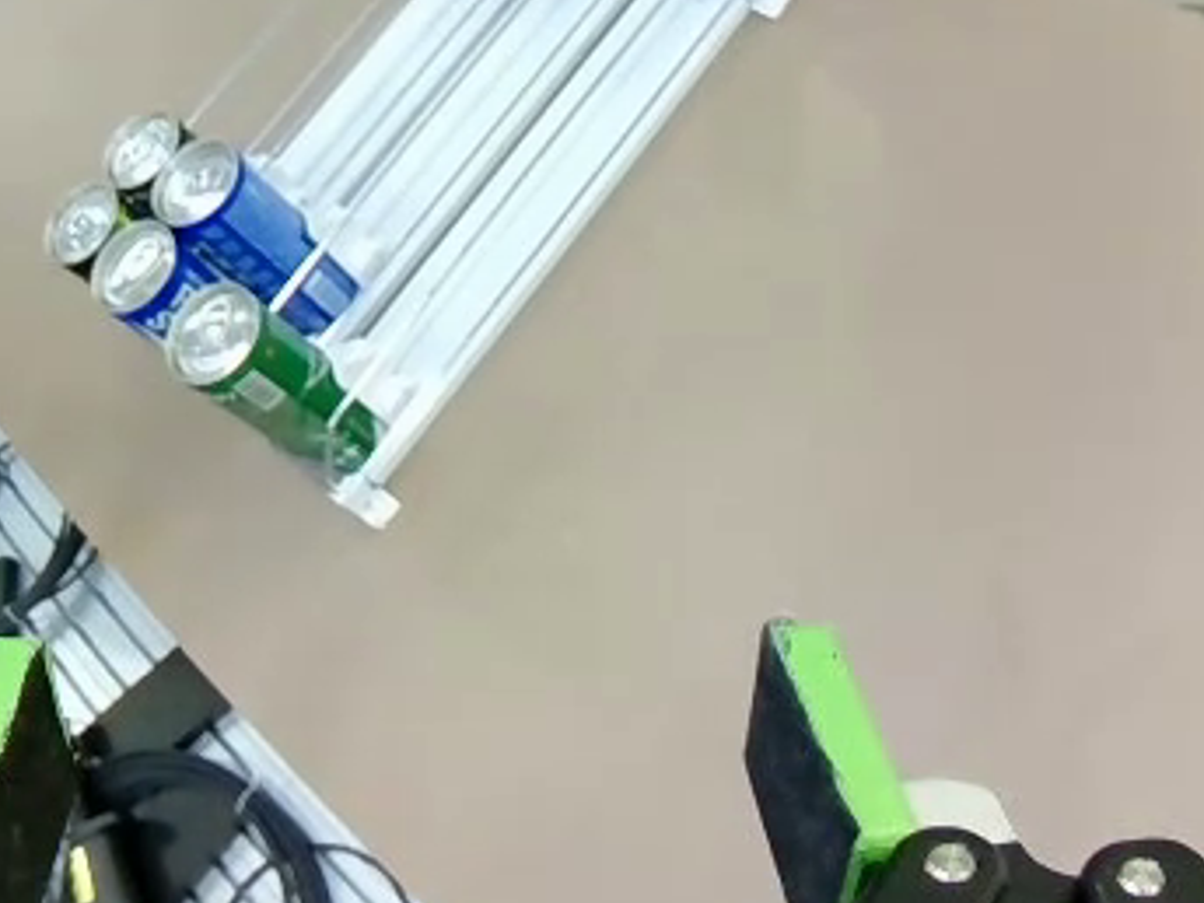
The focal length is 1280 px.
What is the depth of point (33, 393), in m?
0.823
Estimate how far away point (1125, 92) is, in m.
0.587
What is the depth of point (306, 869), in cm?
73.1
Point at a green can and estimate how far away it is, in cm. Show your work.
Location: (236, 351)
Opposite edges: (249, 421), (305, 337)
Size in the image = √((305 − 249)² + (421 − 337)²) = 101 px
Real size ≈ 4.8 cm
Depth = focal length × real size / size in the image = 1280 × 4.8 / 101 = 60.8 cm
